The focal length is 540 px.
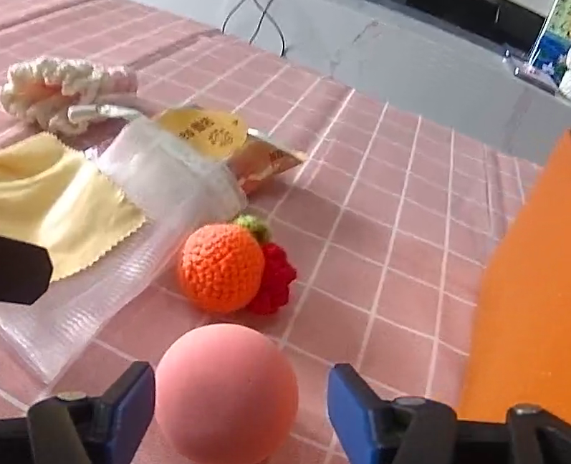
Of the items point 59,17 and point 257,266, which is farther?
point 59,17

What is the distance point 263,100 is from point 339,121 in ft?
0.23

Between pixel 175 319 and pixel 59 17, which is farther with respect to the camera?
pixel 59 17

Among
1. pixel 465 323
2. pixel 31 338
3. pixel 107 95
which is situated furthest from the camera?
pixel 107 95

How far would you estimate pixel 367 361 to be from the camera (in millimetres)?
254

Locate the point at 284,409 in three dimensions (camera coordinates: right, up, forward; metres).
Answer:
(0.000, -0.059, 0.173)

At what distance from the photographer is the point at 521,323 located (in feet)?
0.70

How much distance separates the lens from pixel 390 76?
1.45 m

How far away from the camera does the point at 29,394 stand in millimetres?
188

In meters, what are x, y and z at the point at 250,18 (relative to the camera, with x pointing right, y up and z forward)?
(-0.095, 0.623, 1.475)

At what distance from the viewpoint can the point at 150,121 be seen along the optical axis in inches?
11.04

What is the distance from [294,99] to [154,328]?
30.9cm

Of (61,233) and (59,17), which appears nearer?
(61,233)

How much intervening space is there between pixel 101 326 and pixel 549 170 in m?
0.25

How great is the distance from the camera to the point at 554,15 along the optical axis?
1.40 m

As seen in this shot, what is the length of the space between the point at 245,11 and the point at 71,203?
1.37 meters

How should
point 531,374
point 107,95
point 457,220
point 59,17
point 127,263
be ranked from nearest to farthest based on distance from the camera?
1. point 531,374
2. point 127,263
3. point 107,95
4. point 457,220
5. point 59,17

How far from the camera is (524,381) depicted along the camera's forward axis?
0.584 ft

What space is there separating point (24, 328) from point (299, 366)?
0.12 meters

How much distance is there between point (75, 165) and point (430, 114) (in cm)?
134.2

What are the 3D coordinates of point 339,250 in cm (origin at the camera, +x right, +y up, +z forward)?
(3.2, -1.1, 31.9)

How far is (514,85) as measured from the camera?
1357 mm

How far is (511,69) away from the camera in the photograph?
1.42 m
